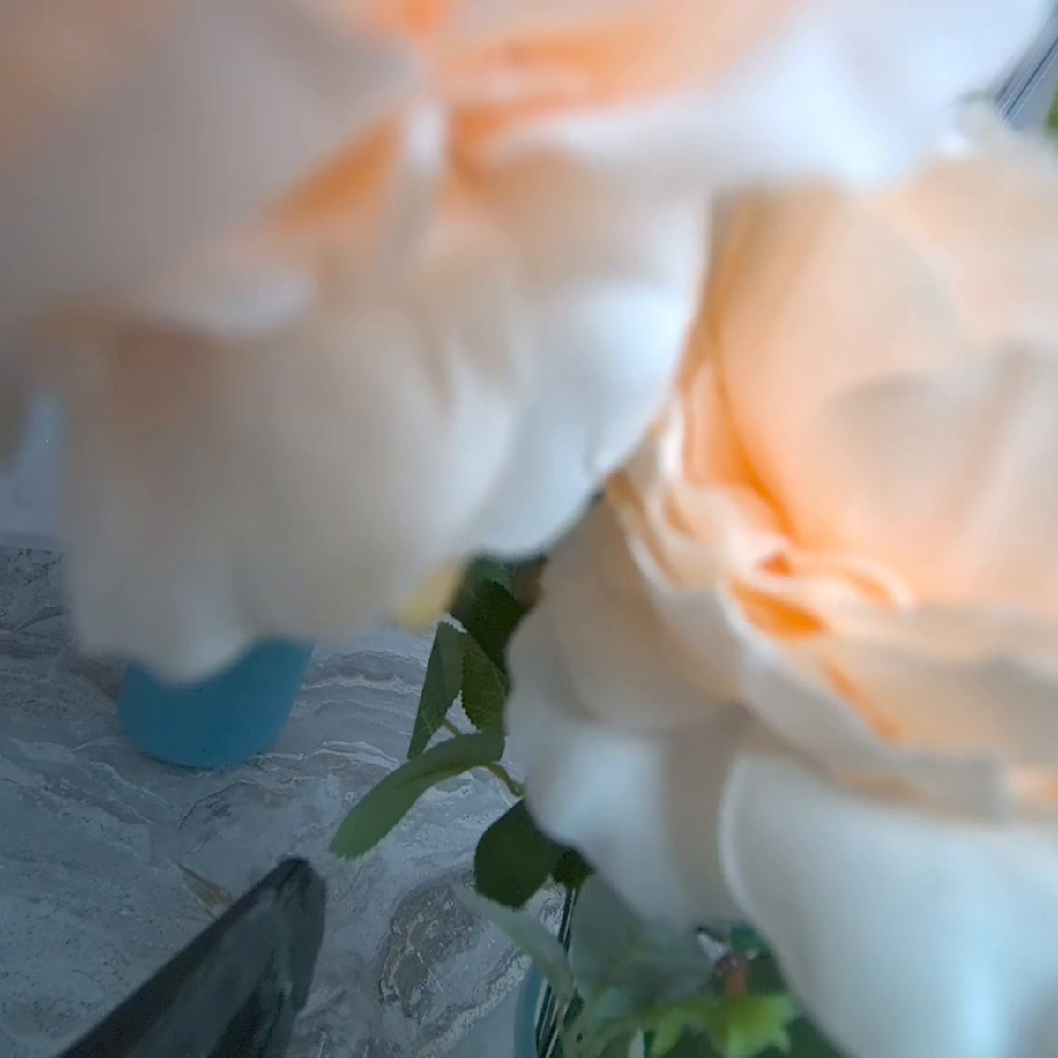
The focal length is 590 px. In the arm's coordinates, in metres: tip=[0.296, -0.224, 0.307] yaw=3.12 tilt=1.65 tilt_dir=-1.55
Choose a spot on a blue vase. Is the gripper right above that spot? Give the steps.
Blue vase: pixel (199, 725)
Where the gripper would land: below the picture
Gap right in the picture ≈ -0.141 m
Gap up in the picture ≈ 0.231 m
Picture right, in the arm's axes = (cos(yaw), sin(yaw)) = (cos(3.12), sin(3.12)) = (-1.000, 0.022)
Picture up, in the arm's axes = (-sin(yaw), cos(yaw)) = (-0.022, -1.000)
Move = gap right * picture right + gap up * picture up = -0.141 * (-1.000, 0.022) + 0.231 * (-0.022, -1.000) = (0.136, -0.234) m
Target = tip + move = (0.296, -0.224) + (0.136, -0.234) = (0.432, -0.458) m
Distance to move = sqrt(0.136^2 + (-0.234)^2) = 0.271 m
Lined up (within 0.02 m)? 0.271 >= 0.02, so no
